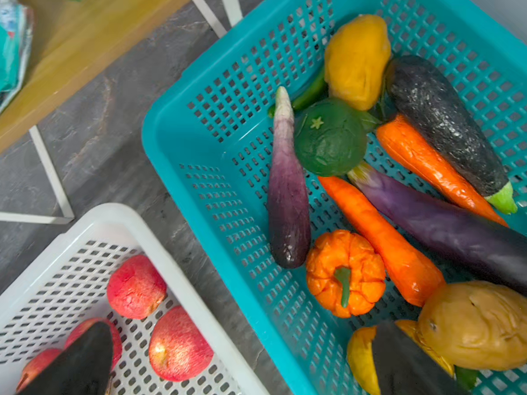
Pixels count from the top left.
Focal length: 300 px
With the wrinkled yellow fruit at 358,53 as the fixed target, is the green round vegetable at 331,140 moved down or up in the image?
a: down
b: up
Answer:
b
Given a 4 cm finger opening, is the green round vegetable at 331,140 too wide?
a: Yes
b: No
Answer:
a
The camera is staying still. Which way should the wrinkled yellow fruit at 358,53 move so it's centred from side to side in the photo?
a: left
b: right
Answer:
a
